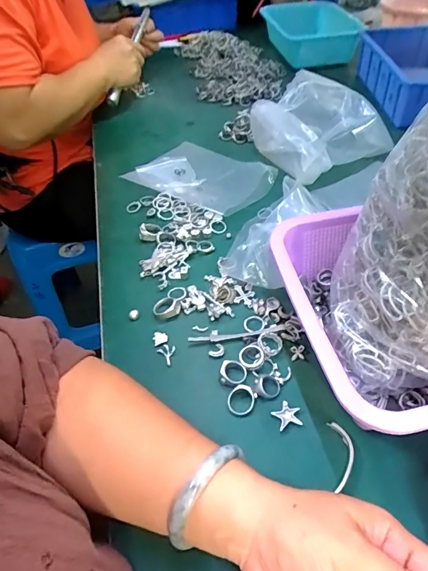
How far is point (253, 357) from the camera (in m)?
0.360
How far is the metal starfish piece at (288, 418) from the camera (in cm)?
32.8
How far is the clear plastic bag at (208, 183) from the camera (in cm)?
57.7
